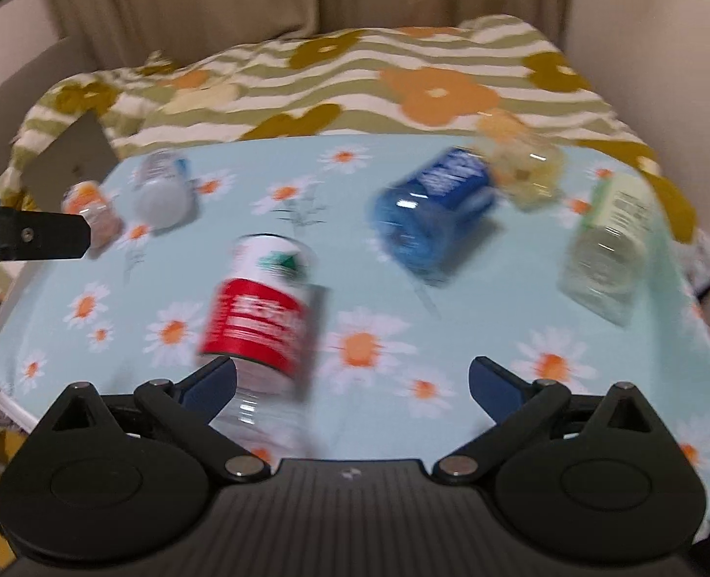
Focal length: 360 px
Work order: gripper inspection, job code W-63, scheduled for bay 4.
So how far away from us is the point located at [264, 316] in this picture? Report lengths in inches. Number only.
7.9
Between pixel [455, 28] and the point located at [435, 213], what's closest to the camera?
point located at [435, 213]
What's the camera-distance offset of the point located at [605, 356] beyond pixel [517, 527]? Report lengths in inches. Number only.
6.7
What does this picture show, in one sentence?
It shows a robot gripper's view of a daisy-patterned tablecloth with various bottles and small containers on it.
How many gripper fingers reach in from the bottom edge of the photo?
Two
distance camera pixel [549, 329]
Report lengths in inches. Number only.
9.0
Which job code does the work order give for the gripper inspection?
W-63
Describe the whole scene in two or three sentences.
A black two-fingered gripper reaches over a table covered with a light blue cloth printed with white and orange daisies. Several bottles and other small containers, some clear and some with coloured labels, lie or stand around on the cloth. Behind the table is a green-and-white striped fabric with large orange and olive flowers.
